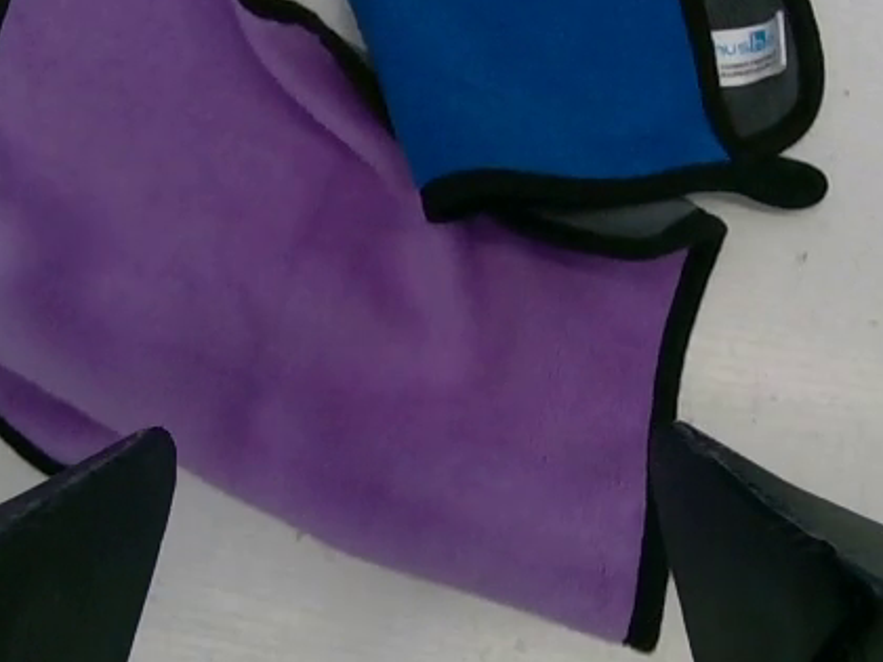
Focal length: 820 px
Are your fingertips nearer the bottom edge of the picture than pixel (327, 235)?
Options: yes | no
yes
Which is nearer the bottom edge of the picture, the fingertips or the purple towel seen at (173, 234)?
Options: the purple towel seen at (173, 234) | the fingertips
the fingertips
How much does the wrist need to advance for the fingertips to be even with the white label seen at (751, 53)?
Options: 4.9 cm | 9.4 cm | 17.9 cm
17.9 cm
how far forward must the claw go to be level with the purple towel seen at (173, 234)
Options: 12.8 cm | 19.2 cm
12.8 cm
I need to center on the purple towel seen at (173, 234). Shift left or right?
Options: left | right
left
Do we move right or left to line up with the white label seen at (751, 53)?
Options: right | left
right
